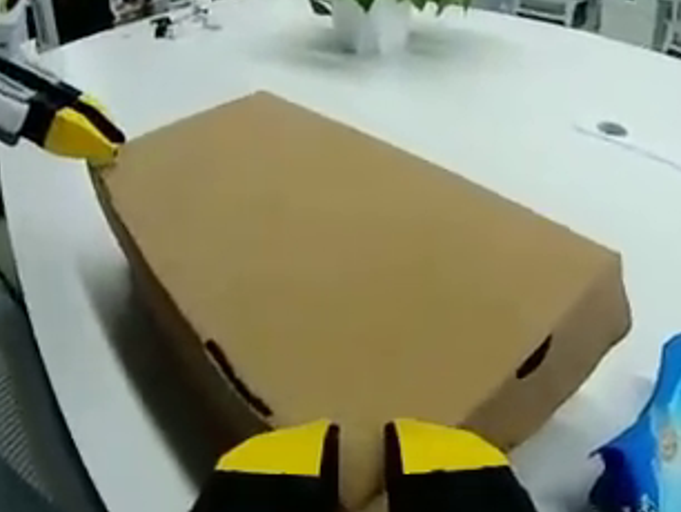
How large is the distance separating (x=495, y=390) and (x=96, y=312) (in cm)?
28.0

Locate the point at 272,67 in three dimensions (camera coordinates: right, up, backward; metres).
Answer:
(-0.117, 0.315, -0.742)

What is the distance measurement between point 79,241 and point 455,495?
1.309 feet

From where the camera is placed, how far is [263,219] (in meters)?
0.221

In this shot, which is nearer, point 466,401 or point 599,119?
point 466,401

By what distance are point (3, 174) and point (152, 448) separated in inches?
19.87

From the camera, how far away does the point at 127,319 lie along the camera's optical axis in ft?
0.986

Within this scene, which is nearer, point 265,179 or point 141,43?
point 265,179

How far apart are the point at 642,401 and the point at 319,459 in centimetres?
21.6

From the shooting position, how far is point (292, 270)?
19.1 centimetres

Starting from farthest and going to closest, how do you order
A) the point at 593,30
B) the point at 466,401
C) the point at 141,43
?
the point at 593,30
the point at 141,43
the point at 466,401

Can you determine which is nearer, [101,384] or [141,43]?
[101,384]

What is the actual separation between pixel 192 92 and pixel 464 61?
0.446m

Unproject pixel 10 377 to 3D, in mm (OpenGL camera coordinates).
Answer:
(-222, -86, -252)

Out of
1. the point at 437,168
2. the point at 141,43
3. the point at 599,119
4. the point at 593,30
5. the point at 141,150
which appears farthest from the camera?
the point at 593,30

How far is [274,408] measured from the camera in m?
0.143

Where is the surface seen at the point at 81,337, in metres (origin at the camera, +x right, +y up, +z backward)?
(-0.179, -0.059, -0.287)

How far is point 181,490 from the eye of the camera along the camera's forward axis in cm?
20.3

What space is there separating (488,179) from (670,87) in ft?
1.693

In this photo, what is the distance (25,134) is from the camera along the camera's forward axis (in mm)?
239

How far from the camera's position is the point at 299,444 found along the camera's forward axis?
9.9 centimetres

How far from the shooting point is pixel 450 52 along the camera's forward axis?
76.2cm

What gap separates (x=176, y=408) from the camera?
0.243 metres
